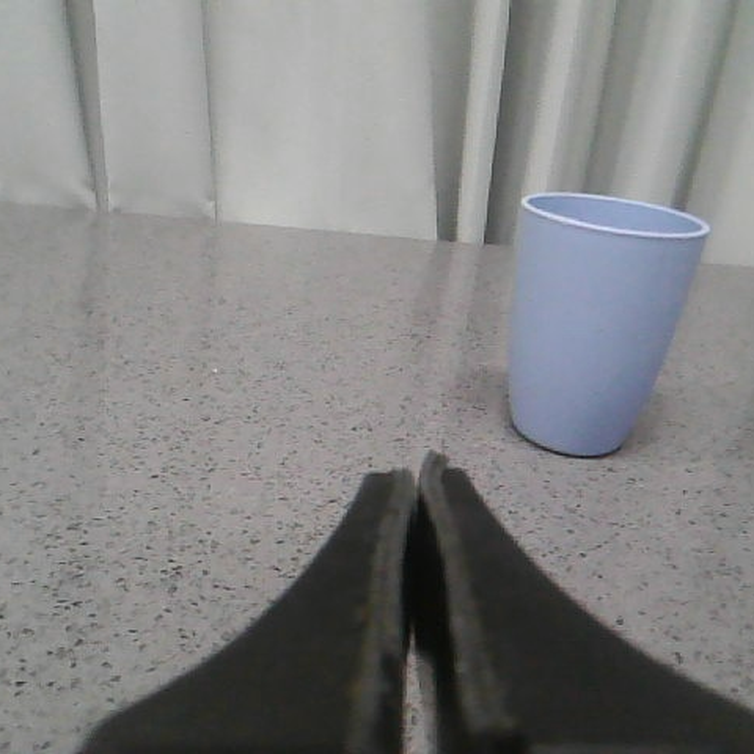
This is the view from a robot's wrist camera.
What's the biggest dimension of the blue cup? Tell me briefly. Probably 12.2cm.
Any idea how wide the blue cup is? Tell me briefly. Maybe 6.7cm.
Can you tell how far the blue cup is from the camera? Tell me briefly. I'd estimate 29.8cm.
